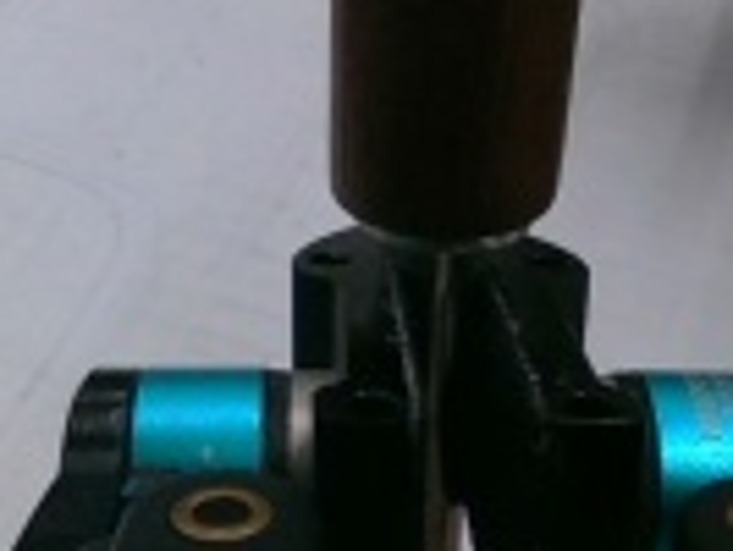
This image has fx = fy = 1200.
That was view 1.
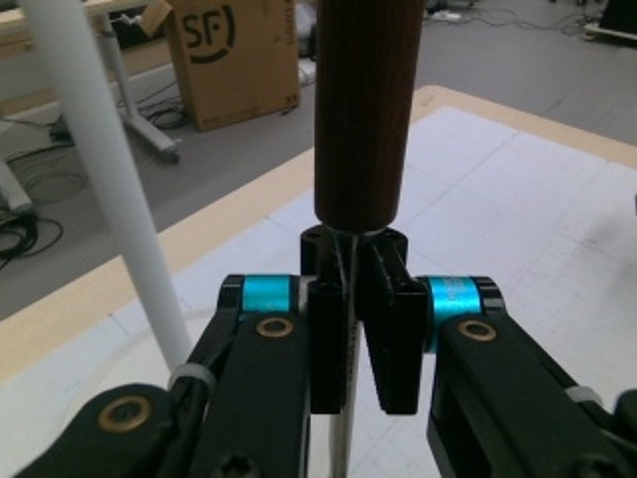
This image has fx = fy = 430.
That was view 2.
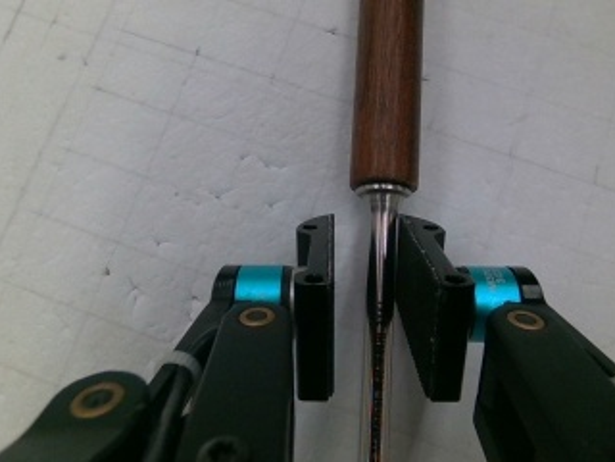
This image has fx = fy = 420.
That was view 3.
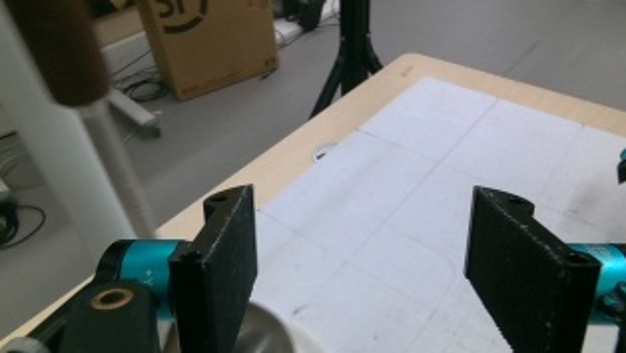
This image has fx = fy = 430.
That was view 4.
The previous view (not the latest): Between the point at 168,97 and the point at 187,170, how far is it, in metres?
approx. 0.023 m
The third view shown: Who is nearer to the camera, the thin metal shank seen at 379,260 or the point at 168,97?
the thin metal shank seen at 379,260
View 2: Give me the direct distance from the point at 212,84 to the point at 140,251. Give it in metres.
approx. 1.824 m
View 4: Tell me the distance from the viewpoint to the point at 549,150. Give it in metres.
approx. 0.569 m
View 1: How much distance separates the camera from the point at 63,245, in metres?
approx. 0.353 m
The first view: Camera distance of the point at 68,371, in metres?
approx. 0.322 m
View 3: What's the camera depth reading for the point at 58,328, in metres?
approx. 0.113 m
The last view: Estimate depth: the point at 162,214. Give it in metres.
approx. 1.455 m
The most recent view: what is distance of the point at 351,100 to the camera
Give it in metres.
approx. 0.715 m
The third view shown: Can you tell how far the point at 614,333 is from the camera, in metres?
approx. 0.105 m
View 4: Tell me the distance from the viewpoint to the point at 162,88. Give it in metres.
approx. 2.088 m
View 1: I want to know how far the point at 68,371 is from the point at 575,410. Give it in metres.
approx. 0.261 m
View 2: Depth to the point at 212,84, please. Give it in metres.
approx. 1.850 m
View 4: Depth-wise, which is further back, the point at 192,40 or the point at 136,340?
the point at 192,40
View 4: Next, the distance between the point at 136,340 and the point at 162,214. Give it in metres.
approx. 1.479 m
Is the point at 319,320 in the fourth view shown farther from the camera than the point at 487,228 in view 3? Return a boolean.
true
